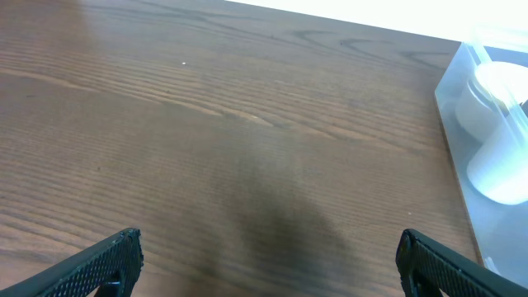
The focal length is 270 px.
Going 410 millimeters along the direction the fingers point: short of the container located at (481, 93) still? (yes/no)
No.
In the wrist view, how should the gripper be shifted to sit in line with the container located at (481, 93) (millimeters)? A rough figure will do.
218 to the right, 5 up
